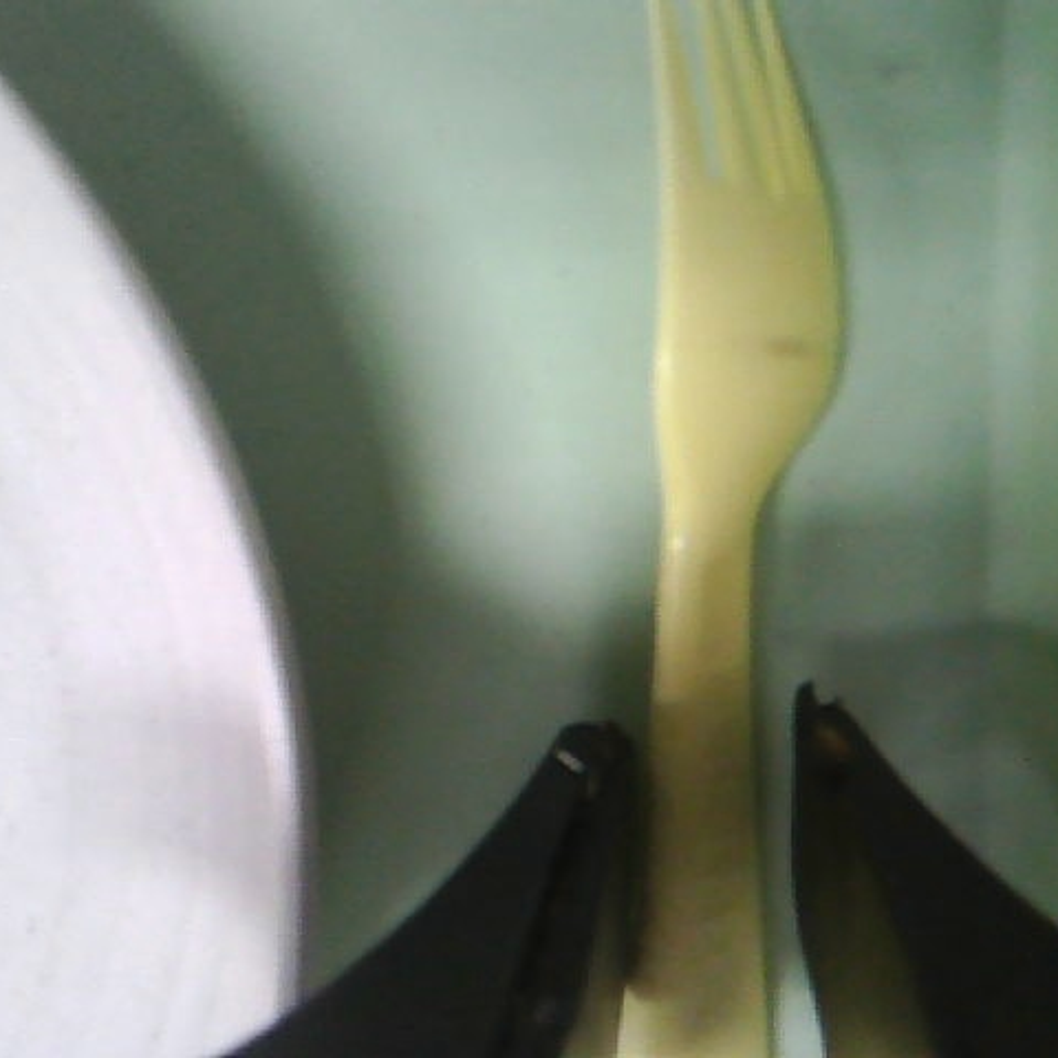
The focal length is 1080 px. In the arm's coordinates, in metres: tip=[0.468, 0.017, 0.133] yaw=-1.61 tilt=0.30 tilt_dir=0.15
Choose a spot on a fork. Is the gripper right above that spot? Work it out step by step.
Fork: at (748, 292)
Where the gripper would land: (720, 778)
Offset right in the image ≈ 0.004 m
Offset up in the image ≈ 0.054 m
Image right, in the arm's axes = (cos(yaw), sin(yaw)) = (cos(-1.61), sin(-1.61)) = (-0.039, -0.999)
Image up, in the arm's axes = (-sin(yaw), cos(yaw)) = (0.999, -0.039)
Move = offset right · image right + offset up · image up = 0.004 · (-0.039, -0.999) + 0.054 · (0.999, -0.039) = (0.054, -0.006) m
Target = tip + move = (0.468, 0.017) + (0.054, -0.006) = (0.522, 0.011) m
Length of the move = √(0.054² + (-0.006)²) = 0.054 m
Lined up (within 0.02 m)? 0.054 ≥ 0.02, so no
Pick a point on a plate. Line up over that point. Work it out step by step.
Plate: at (146, 765)
Where the gripper would land: (720, 778)
Offset right in the image ≈ -0.067 m
Offset up in the image ≈ 0.001 m
Image right, in the arm's axes = (cos(yaw), sin(yaw)) = (cos(-1.61), sin(-1.61)) = (-0.039, -0.999)
Image up, in the arm's axes = (-sin(yaw), cos(yaw)) = (0.999, -0.039)
Move = offset right · image right + offset up · image up = -0.067 · (-0.039, -0.999) + 0.001 · (0.999, -0.039) = (0.004, 0.067) m
Target = tip + move = (0.468, 0.017) + (0.004, 0.067) = (0.472, 0.084) m
Length of the move = √(0.004² + 0.067²) = 0.067 m
Already lined up (within 0.02 m)? 0.067 ≥ 0.02, so no
